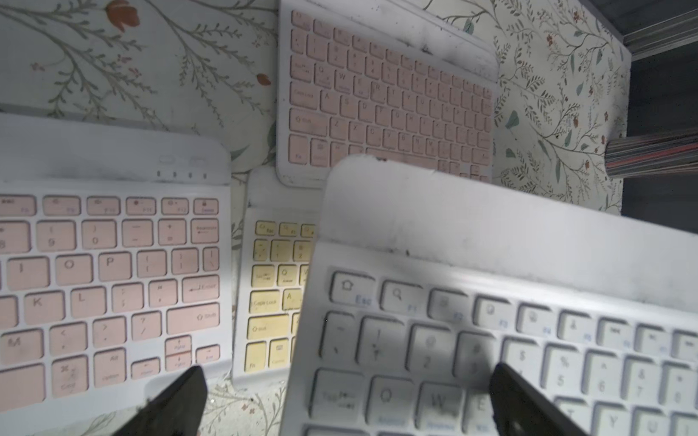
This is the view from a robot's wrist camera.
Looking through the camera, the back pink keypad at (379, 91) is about twenty-four centimetres away.
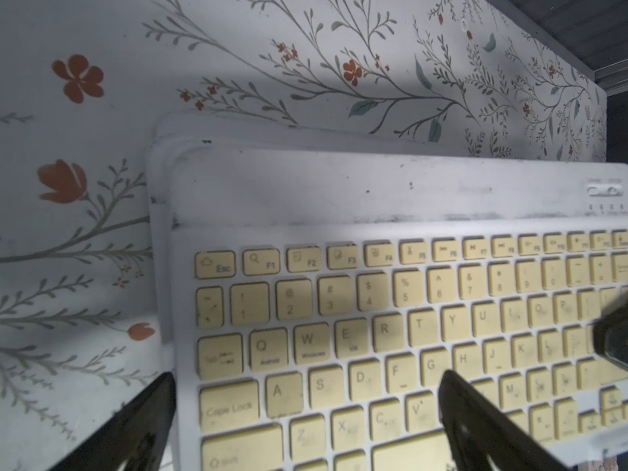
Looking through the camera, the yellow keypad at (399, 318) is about twelve centimetres away.
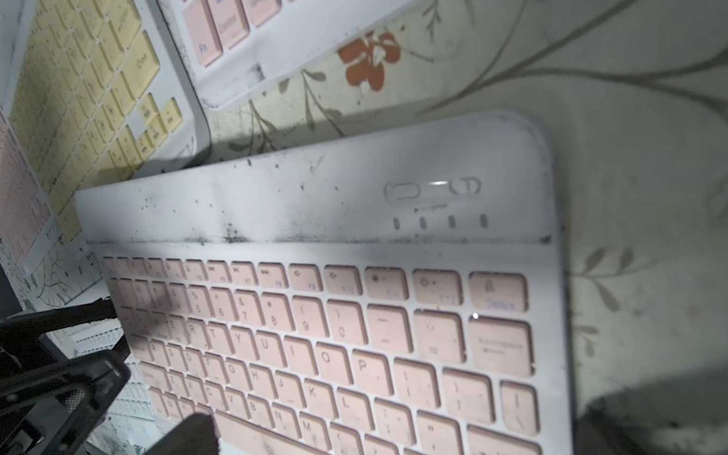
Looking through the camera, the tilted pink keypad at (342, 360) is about twelve centimetres away.
